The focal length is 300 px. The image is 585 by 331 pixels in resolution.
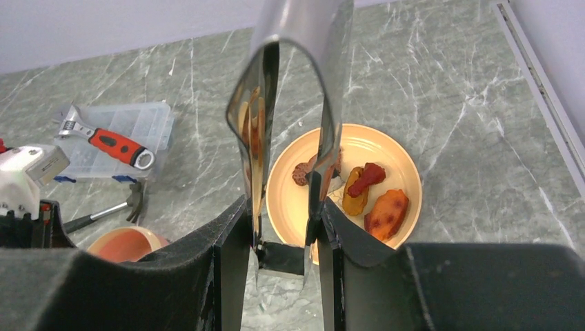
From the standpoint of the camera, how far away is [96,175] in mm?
464

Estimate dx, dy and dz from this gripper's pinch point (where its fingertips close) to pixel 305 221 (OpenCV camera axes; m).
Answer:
(0.016, 0.058, 0.253)

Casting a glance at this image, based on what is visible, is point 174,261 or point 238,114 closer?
point 174,261

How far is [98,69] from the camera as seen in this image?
64.8cm

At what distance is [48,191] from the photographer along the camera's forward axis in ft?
1.708

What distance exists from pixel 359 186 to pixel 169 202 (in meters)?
0.291

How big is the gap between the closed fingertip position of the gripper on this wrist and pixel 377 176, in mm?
262

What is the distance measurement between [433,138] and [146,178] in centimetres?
44.7

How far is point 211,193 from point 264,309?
0.185 metres

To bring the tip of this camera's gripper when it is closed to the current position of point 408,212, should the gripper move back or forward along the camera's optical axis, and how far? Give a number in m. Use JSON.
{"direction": "forward", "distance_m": 0.223}

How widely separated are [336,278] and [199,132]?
47.8 centimetres

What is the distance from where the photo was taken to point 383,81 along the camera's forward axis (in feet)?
1.594

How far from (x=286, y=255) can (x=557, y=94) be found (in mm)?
524

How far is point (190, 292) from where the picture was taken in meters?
0.061

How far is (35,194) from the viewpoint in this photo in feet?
0.950

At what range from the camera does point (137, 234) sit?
399 mm

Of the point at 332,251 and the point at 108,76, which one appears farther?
the point at 108,76

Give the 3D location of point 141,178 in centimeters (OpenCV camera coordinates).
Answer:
(-24.7, 2.3, 47.1)

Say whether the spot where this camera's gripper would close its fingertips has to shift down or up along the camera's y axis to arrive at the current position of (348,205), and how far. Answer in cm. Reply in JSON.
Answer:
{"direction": "down", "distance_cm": 3.4}

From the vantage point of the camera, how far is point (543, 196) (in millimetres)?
363

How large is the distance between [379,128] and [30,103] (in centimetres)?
72.9

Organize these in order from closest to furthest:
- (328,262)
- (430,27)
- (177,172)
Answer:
(328,262) → (177,172) → (430,27)

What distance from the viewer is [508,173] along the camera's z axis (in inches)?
15.08

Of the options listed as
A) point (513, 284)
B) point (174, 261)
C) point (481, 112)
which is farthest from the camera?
point (481, 112)

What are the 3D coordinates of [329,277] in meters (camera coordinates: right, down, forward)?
(0.010, 0.035, 0.091)

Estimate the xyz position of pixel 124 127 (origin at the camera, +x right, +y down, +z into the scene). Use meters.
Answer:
(-0.289, -0.061, 0.495)

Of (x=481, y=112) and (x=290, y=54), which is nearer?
(x=481, y=112)
